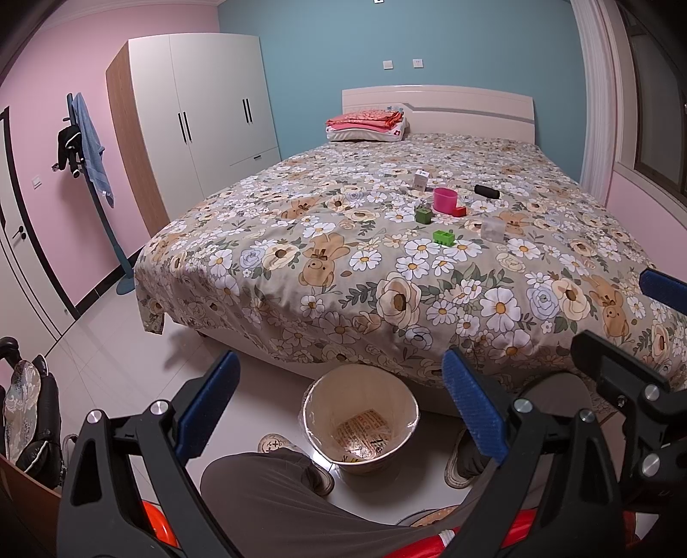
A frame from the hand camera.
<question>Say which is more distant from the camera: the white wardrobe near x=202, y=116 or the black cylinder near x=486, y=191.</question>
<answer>The white wardrobe</answer>
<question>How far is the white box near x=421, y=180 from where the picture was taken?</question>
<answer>29.9 inches</answer>
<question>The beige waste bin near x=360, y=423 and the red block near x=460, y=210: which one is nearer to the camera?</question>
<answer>The red block</answer>
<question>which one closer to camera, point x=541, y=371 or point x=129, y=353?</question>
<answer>Point x=541, y=371</answer>
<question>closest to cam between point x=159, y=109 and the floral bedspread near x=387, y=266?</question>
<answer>The floral bedspread near x=387, y=266</answer>
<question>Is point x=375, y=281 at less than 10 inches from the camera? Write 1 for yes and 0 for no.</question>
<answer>0</answer>
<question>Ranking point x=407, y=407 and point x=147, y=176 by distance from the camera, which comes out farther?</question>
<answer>Point x=147, y=176</answer>
